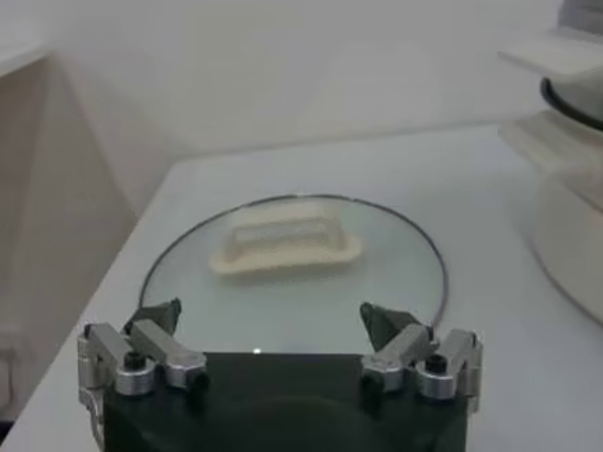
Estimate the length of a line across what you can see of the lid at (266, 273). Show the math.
Physical size ≈ 27.1 cm
Edge pixels: (149, 273), (445, 273)
Apparent size = 445 − 149 = 296 px
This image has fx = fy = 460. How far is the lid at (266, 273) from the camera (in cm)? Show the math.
Distance = focal length × physical size / apparent size = 460 × 27.1 / 296 = 42.1 cm
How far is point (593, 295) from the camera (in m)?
0.30
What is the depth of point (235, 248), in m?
0.41
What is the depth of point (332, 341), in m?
0.34
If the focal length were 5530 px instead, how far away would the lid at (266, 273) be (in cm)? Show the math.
Distance = focal length × physical size / apparent size = 5530 × 27.1 / 296 = 506.3 cm
